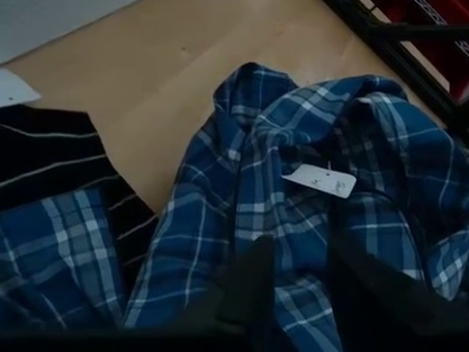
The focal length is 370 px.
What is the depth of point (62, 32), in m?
0.291
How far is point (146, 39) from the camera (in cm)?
34.6
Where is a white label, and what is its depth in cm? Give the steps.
Pixel: (330, 181)
Endpoints: (296, 170), (352, 188)
Apparent size = √((352 − 296)² + (188 − 170)²) = 59 px
Real size ≈ 3.4 cm
Distance = focal length × real size / apparent size = 370 × 3.4 / 59 = 21.3 cm
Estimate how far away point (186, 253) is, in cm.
19.5
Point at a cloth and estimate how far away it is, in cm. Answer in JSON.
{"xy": [345, 123], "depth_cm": 25.6}
